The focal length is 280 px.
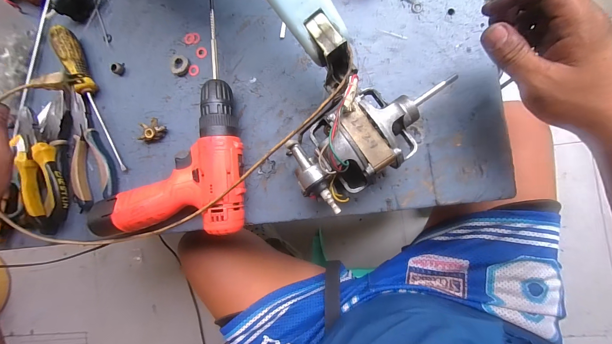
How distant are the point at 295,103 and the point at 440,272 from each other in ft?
1.093

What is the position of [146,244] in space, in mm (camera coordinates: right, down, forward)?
(-621, 284, 1069)

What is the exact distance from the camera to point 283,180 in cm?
35.5

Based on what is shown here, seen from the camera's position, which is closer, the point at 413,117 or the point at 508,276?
the point at 413,117

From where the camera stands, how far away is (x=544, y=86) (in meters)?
0.223

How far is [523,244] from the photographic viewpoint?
38.4 cm

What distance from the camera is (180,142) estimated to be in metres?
0.379

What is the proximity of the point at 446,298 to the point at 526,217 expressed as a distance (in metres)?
0.159

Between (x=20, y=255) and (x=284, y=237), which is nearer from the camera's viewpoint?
(x=284, y=237)

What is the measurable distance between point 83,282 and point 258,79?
1343 millimetres

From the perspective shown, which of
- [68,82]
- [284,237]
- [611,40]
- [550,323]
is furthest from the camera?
[284,237]

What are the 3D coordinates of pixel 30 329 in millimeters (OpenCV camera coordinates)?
(-1182, 676, 1180)

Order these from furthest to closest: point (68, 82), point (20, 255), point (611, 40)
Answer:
point (20, 255) > point (68, 82) > point (611, 40)

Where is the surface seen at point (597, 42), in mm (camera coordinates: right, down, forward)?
(213, -95, 202)

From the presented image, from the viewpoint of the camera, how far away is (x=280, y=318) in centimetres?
43.9

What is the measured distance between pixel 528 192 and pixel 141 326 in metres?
1.378

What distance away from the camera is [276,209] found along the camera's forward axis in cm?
35.5

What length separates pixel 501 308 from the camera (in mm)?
376

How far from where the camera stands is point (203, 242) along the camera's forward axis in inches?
19.14

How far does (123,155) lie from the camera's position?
38.3cm

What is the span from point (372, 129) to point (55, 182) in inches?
16.09

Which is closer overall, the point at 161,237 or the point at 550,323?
the point at 550,323

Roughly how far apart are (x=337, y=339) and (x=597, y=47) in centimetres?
39.0
